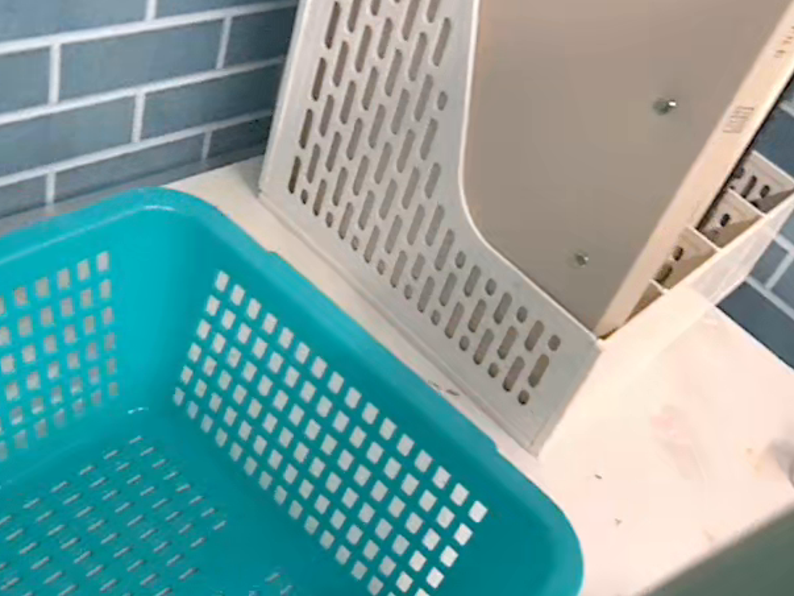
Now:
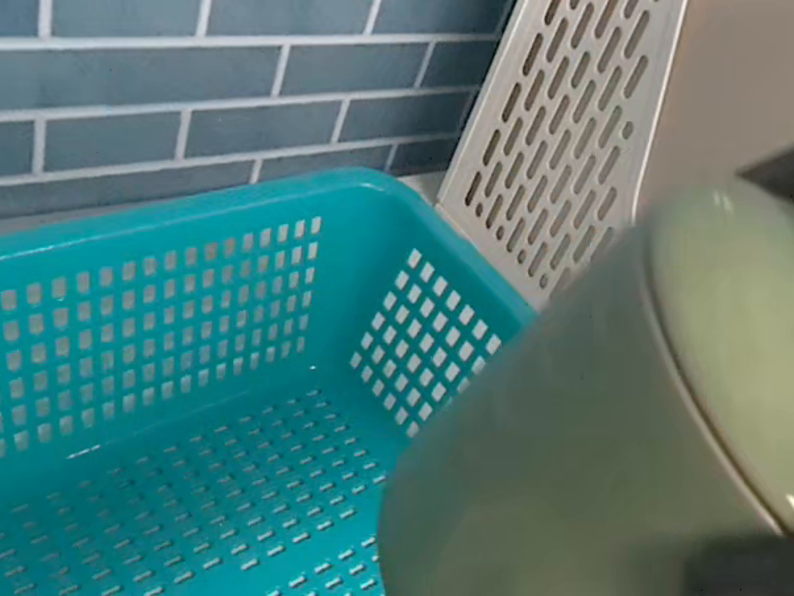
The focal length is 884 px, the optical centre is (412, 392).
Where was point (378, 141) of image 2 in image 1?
[188, 132]
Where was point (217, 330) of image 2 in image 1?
[6, 397]
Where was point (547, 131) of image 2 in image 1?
[360, 107]
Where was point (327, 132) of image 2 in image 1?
[126, 131]
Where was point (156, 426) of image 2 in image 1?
out of view
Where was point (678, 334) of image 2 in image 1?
moved
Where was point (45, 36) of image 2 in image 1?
out of view
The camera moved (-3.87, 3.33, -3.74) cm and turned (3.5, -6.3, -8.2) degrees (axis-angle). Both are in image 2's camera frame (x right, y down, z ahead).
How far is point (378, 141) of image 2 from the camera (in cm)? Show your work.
Same point in image 1: (188, 132)
Lens distortion: small, but non-square pixels can throw off triangulation
Depth ≈ 67.8 cm
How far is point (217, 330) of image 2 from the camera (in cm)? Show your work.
Same point in image 1: (6, 397)
Lens distortion: small
Without the rotation = (6, 397) rotated by (-3.5, 6.3, 8.2) degrees = (118, 401)
Parallax in x = 118 − 217 = -99 px
Pixels from centre = 118 − 412 = -294 px
Depth = (focal length × move right − pixels from centre × move ahead) ÷ parallax = (884 × (-3.87) − (-294) × (-3.74)) ÷ (-99) = (-3421.08 − 1099.56) ÷ (-99) = -4520.64 ÷ (-99) = 45.7 cm
